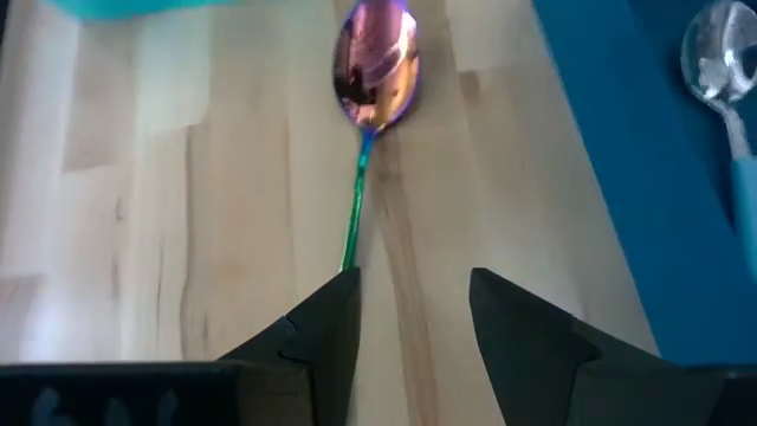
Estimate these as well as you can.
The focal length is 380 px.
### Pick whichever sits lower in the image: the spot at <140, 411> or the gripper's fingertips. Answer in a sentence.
In the image, the spot at <140, 411> appears lower than the gripper's fingertips.

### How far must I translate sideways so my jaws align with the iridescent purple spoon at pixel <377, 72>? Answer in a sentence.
Seen from the wrist camera, the iridescent purple spoon at pixel <377, 72> is offset from the fingertips by 12 millimetres to the left.

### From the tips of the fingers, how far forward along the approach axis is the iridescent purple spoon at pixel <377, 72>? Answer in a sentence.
The forward offset of the iridescent purple spoon at pixel <377, 72> from the gripper's fingertips along the gripper's axis is 87 millimetres.

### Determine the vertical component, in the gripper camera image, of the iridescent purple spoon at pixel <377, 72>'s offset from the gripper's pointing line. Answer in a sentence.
Viewed through the wrist-mounted camera, the iridescent purple spoon at pixel <377, 72> is displaced vertically from the gripper's boresight by 57 millimetres up.

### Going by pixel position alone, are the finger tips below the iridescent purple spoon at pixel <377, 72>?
Yes.

